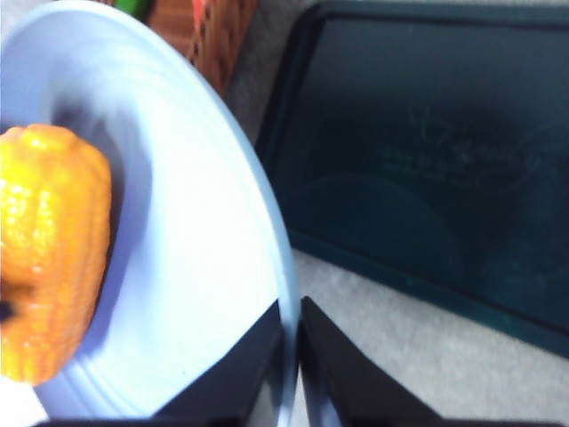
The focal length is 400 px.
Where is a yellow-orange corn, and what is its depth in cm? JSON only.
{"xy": [54, 175], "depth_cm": 15.1}
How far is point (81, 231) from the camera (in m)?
0.160
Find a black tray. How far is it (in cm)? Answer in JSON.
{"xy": [413, 141], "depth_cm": 23.3}
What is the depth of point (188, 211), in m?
0.157
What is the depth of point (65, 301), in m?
0.167
